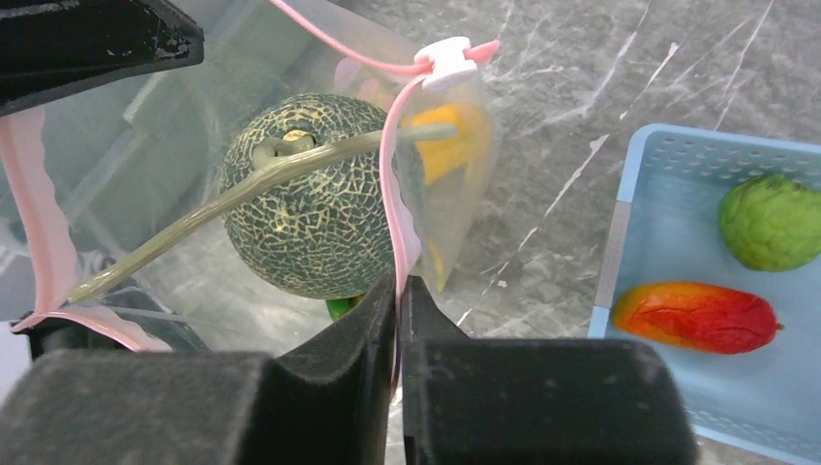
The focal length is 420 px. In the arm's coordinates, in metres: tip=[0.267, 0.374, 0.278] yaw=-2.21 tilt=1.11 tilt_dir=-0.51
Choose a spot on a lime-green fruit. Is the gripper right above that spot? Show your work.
Lime-green fruit: at (771, 207)
Going straight down, the gripper lands at: (484, 311)
Offset right in the picture ≈ 0.217 m
Offset up in the picture ≈ 0.069 m
Picture right, in the arm's axes = (cos(yaw), sin(yaw)) = (cos(-2.21), sin(-2.21)) = (-0.597, -0.803)
Picture up, in the arm's axes = (-sin(yaw), cos(yaw)) = (0.803, -0.597)
Move = offset right * picture right + offset up * picture up = 0.217 * (-0.597, -0.803) + 0.069 * (0.803, -0.597) = (-0.074, -0.215) m
Target = tip + move = (0.267, 0.374) + (-0.074, -0.215) = (0.193, 0.159) m
Length of the move = sqrt((-0.074)^2 + (-0.215)^2) = 0.227 m
Lined up (within 0.02 m)? 0.227 >= 0.02, so no
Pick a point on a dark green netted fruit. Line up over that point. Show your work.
Dark green netted fruit: at (309, 236)
Going straight down, the gripper lands at: (484, 311)
Offset right in the picture ≈ -0.055 m
Offset up in the picture ≈ 0.027 m
Picture right, in the arm's axes = (cos(yaw), sin(yaw)) = (cos(-2.21), sin(-2.21)) = (-0.597, -0.803)
Picture up, in the arm's axes = (-sin(yaw), cos(yaw)) = (0.803, -0.597)
Move = offset right * picture right + offset up * picture up = -0.055 * (-0.597, -0.803) + 0.027 * (0.803, -0.597) = (0.055, 0.028) m
Target = tip + move = (0.267, 0.374) + (0.055, 0.028) = (0.322, 0.402) m
Length of the move = sqrt(0.055^2 + 0.028^2) = 0.062 m
Already lined up (within 0.02 m)? 0.062 >= 0.02, so no
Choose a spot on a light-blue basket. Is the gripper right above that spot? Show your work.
Light-blue basket: at (750, 392)
Going straight down, the gripper lands at: (484, 311)
Offset right in the picture ≈ 0.213 m
Offset up in the picture ≈ -0.067 m
Picture right, in the arm's axes = (cos(yaw), sin(yaw)) = (cos(-2.21), sin(-2.21)) = (-0.597, -0.803)
Picture up, in the arm's axes = (-sin(yaw), cos(yaw)) = (0.803, -0.597)
Move = offset right * picture right + offset up * picture up = 0.213 * (-0.597, -0.803) + (-0.067) * (0.803, -0.597) = (-0.181, -0.131) m
Target = tip + move = (0.267, 0.374) + (-0.181, -0.131) = (0.086, 0.243) m
Length of the move = sqrt((-0.181)^2 + (-0.131)^2) = 0.223 m
Lined up (within 0.02 m)? 0.223 >= 0.02, so no
